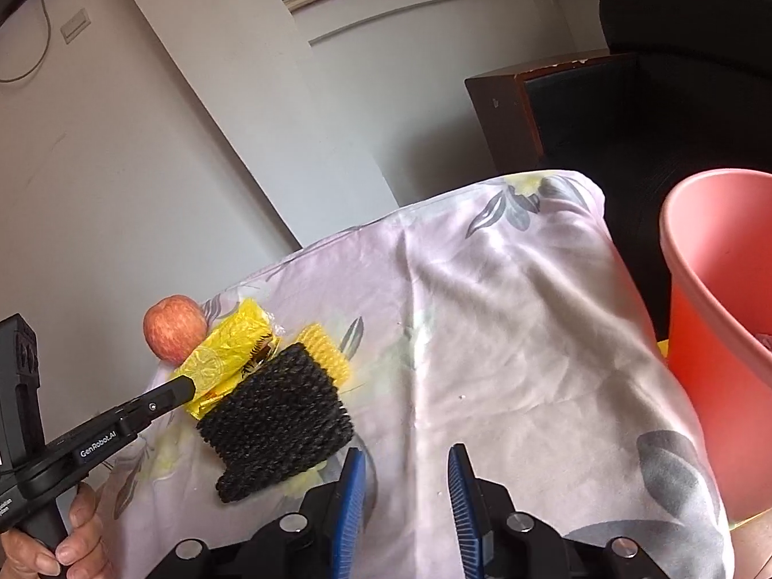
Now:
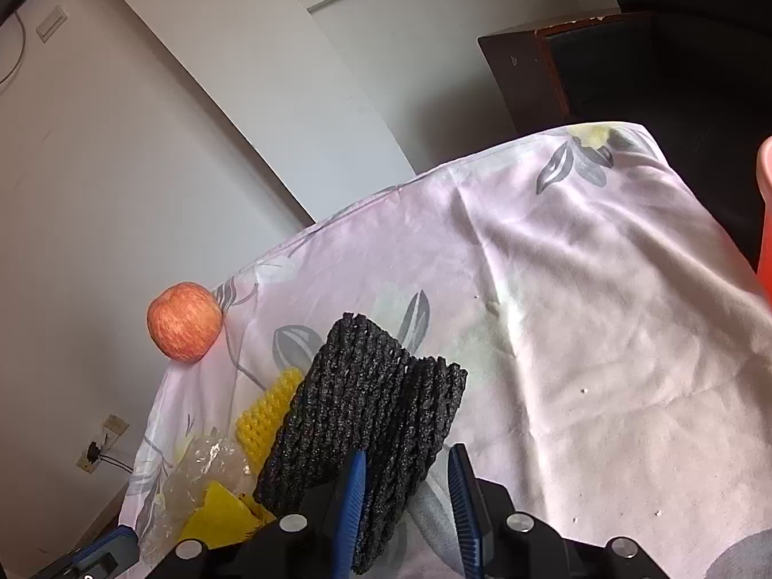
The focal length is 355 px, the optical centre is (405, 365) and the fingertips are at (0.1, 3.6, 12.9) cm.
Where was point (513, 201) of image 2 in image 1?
[446, 244]
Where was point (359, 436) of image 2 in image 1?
[294, 428]
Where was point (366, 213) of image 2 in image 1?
[330, 249]
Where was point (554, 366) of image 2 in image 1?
[442, 378]
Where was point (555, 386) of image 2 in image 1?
[440, 393]
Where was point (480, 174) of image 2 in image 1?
[424, 219]
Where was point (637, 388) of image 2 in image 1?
[505, 396]
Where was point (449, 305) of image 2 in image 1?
[377, 329]
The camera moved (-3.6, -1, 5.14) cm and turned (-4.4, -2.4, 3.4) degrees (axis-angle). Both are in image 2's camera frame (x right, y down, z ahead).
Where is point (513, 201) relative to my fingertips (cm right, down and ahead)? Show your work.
Same point in image 1: (446, 244)
Lens distortion: too large to triangulate
Depth ≈ 21.4 cm
Right of the camera ≈ 7.4 cm
Down from the camera ≈ -11.1 cm
From the fingertips = (right, down, depth) − fingertips = (7.4, -11.1, 21.4) − (0.1, 3.6, 12.9) = (7.3, -14.7, 8.5) cm
Between the fingers? no
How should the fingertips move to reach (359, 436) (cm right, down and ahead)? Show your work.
Same point in image 1: (294, 428)
Lens distortion: too large to triangulate
Depth ≈ 14.2 cm
Right of the camera = (x − centre x) × depth ÷ focal length = (359 − 405) × 14.2 ÷ 355 = -1.8 cm
Down from the camera = (y − centre y) × depth ÷ focal length = (436 − 365) × 14.2 ÷ 355 = 2.8 cm
From the fingertips = (right, down, depth) − fingertips = (-1.8, 2.8, 14.2) − (0.1, 3.6, 12.9) = (-1.9, -0.8, 1.3) cm
Between the fingers? maybe
